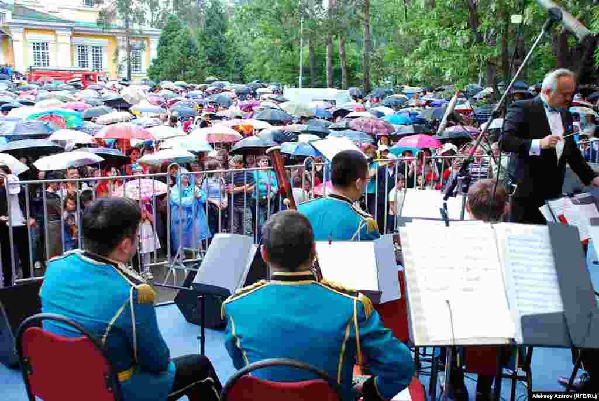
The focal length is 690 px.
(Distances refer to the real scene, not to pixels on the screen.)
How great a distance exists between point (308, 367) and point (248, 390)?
0.27 metres

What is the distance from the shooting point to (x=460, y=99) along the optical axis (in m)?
5.76

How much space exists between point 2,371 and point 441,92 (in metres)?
27.4

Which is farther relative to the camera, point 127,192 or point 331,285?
point 127,192

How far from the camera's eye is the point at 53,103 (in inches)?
797

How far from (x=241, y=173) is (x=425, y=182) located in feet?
7.83

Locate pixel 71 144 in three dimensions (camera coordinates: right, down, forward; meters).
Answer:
(-4.12, -1.01, 12.43)

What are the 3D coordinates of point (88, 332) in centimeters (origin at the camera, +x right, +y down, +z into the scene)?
(-93, 58, 304)

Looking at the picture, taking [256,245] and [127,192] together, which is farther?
[127,192]

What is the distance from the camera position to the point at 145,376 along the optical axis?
3.35m

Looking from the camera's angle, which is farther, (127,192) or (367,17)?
(367,17)

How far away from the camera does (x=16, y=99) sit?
23.5m

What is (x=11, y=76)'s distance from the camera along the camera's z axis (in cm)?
5222

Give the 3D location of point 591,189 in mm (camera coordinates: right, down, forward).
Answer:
(2044, -74, 4820)

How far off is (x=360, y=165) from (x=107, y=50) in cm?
7607

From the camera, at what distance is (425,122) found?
19219mm

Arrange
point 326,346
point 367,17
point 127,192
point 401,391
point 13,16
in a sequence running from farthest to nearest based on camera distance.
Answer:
point 13,16 > point 367,17 > point 127,192 > point 401,391 > point 326,346

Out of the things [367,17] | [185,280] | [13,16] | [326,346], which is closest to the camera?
[326,346]

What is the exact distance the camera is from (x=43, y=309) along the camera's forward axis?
3479mm

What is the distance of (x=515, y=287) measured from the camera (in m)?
3.04

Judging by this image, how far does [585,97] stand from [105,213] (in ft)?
78.1

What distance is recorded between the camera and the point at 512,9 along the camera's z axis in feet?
55.1

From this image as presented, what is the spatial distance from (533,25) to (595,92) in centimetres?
872
